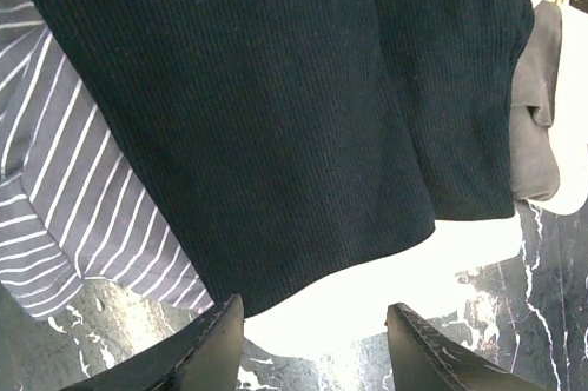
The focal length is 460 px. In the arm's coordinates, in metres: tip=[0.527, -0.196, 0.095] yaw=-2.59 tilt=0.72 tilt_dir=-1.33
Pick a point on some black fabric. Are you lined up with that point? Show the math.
Black fabric: pixel (304, 108)
Where the gripper would land if it went straight down: (299, 282)
Error right in the picture: about 0.000 m
Error up in the picture: about 0.063 m
Picture right, in the arm's axes = (cos(yaw), sin(yaw)) = (cos(-2.59), sin(-2.59)) = (-0.852, -0.524)
Picture up, in the arm's axes = (-sin(yaw), cos(yaw)) = (0.524, -0.852)
Move = error right * picture right + error up * picture up = 0.000 * (-0.852, -0.524) + 0.063 * (0.524, -0.852) = (0.033, -0.054) m
New position = tip + move = (0.527, -0.196) + (0.033, -0.054) = (0.560, -0.250) m
Length of the move = sqrt(0.033^2 + (-0.054)^2) = 0.063 m
Lined up (within 0.02 m)? 0.063 >= 0.02, so no
